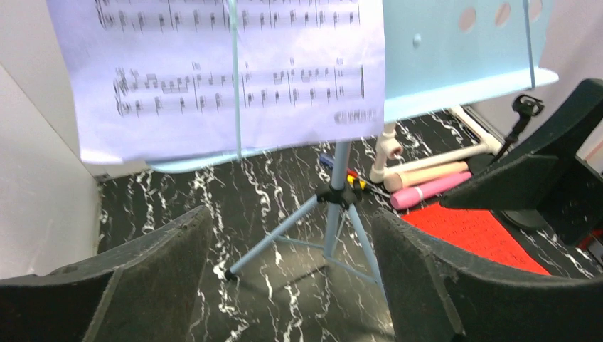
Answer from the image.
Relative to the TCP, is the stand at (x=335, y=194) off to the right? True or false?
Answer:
True
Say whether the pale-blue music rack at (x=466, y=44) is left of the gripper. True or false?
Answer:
False
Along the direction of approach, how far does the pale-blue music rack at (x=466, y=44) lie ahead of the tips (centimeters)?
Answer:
18.6 cm
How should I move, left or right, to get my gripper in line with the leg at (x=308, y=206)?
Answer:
Right
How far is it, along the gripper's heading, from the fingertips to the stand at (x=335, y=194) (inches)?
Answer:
7.3 in
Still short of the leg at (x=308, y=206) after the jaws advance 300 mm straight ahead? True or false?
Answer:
False
